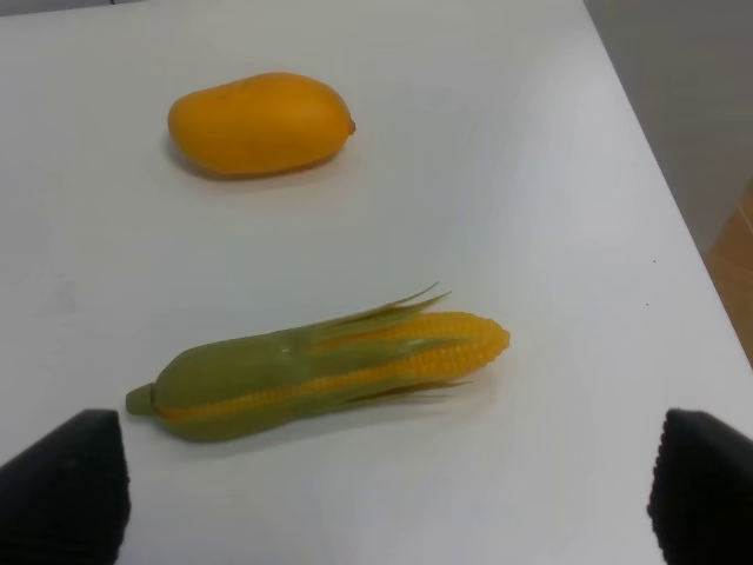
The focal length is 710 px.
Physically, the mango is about 11.3 cm in length.
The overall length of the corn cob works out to 19.9 cm.
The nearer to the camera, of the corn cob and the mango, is the corn cob.
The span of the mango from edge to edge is 6.2 cm.
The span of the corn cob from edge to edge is 4.7 cm.
